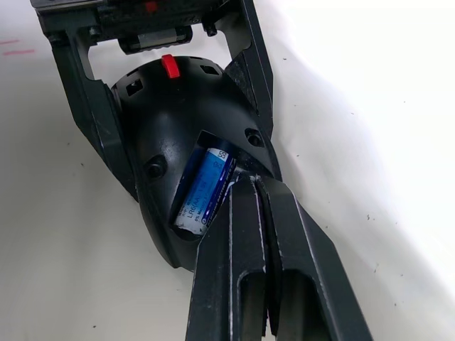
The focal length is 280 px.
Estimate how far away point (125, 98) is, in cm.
12.5
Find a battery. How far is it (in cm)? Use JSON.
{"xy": [204, 198], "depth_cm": 10.2}
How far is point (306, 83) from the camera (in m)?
0.166
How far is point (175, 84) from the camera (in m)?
0.122
